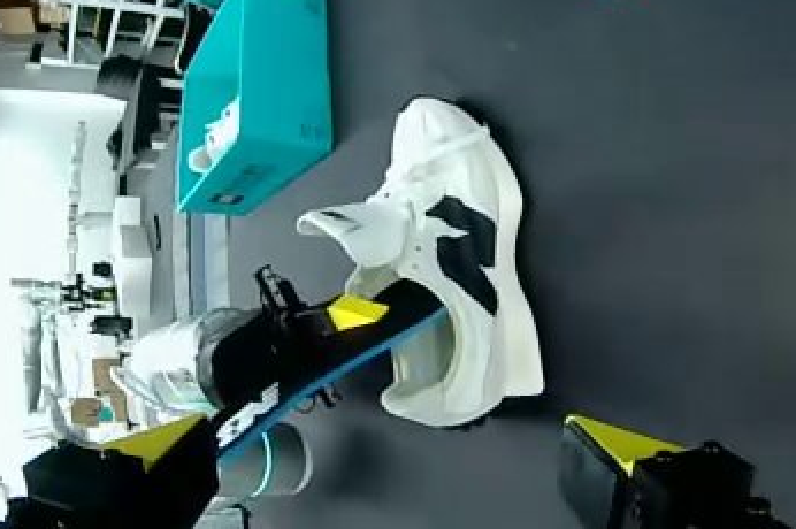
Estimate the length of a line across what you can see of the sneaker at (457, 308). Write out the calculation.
Physical size ~ 20.4 cm
Edges: (390, 169), (501, 399)
Apparent size = sqrt((501 - 390)**2 + (399 - 169)**2) = 255 px
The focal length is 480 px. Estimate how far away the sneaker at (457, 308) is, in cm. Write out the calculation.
Distance = focal length * physical size / apparent size = 480 * 20.4 / 255 = 38.4 cm
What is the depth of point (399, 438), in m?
0.519
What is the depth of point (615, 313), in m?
0.322
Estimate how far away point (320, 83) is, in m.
0.658
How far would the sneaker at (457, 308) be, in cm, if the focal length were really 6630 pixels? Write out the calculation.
Distance = focal length * physical size / apparent size = 6630 * 20.4 / 255 = 530.4 cm
